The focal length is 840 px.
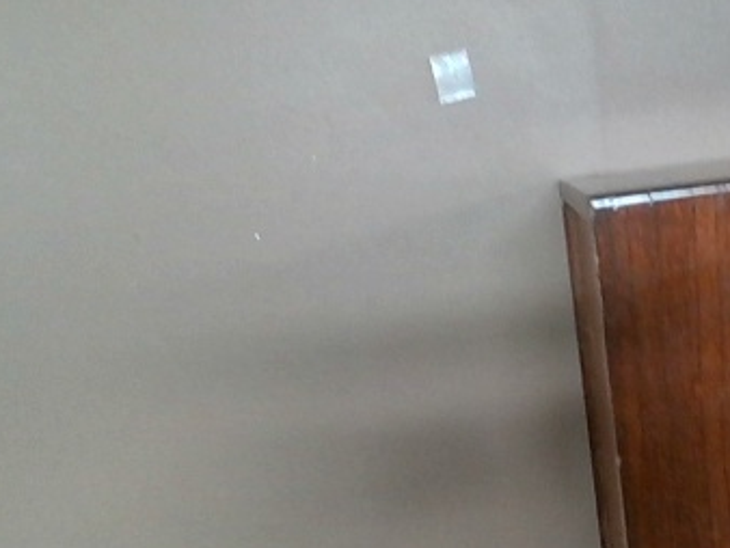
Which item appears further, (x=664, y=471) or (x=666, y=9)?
(x=666, y=9)

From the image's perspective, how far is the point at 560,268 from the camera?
0.55 m

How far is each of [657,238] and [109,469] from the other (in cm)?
43.9

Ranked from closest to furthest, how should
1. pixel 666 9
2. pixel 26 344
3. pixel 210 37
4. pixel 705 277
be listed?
pixel 705 277 → pixel 666 9 → pixel 210 37 → pixel 26 344

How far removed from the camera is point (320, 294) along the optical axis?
1.895ft

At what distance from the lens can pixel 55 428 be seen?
0.62m

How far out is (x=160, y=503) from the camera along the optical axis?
617 mm

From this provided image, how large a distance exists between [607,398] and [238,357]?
1.003 ft

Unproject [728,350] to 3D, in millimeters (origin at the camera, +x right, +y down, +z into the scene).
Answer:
(153, 32, 334)

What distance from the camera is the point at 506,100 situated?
1.770 ft

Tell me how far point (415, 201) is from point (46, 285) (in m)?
0.26

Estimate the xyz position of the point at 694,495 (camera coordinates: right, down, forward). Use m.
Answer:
(0.141, 0.096, 0.344)

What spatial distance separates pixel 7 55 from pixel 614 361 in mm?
455

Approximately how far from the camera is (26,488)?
63.2 centimetres

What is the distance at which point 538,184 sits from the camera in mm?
543

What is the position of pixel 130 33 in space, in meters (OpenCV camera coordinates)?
(-0.150, -0.157, 0.574)

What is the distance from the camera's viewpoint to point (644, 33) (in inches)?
20.44

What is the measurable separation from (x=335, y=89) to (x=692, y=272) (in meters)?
0.30

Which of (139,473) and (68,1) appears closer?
(68,1)

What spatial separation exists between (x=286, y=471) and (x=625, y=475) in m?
0.30

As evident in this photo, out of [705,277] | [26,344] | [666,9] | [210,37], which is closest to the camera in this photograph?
[705,277]

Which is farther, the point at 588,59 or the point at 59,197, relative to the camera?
the point at 59,197

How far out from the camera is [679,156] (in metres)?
0.53
